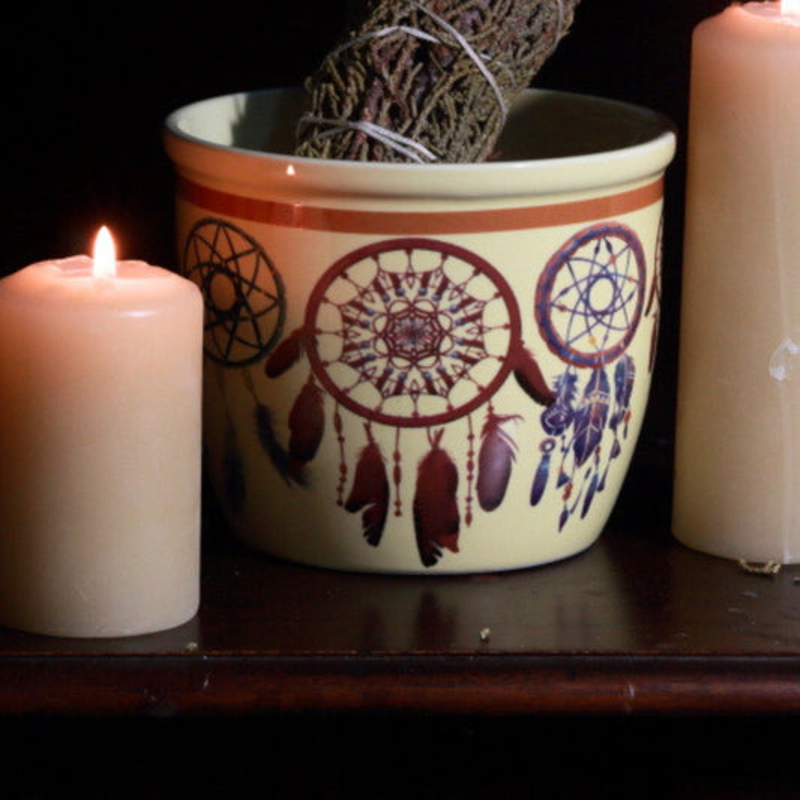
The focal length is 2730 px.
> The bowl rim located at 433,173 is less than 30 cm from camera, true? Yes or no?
No
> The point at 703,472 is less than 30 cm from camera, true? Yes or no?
No
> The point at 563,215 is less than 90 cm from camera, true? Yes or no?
Yes
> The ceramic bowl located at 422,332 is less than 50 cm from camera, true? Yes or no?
No
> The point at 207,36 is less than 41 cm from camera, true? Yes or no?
No
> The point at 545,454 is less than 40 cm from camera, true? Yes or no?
No
